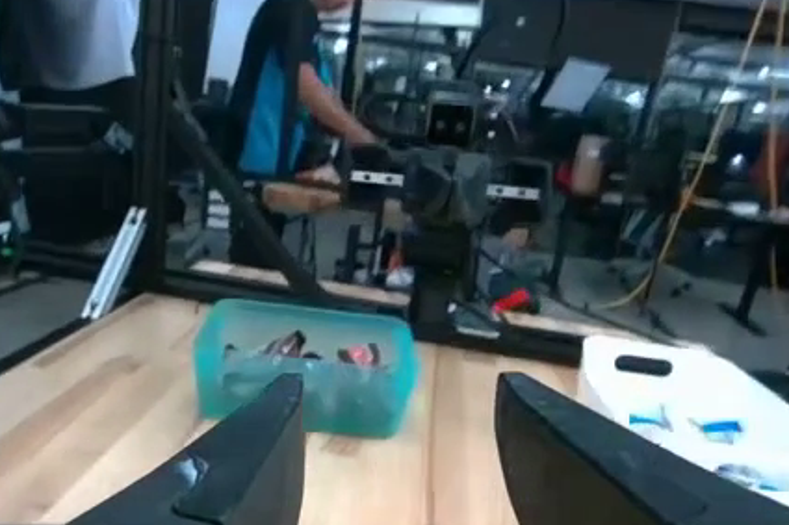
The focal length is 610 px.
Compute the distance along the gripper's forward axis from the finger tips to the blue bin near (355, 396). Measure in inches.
12.9 inches
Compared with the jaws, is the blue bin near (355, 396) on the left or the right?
left
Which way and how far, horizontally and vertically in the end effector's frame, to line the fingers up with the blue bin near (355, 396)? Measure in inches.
left: 0.6 inches, down: 7.2 inches
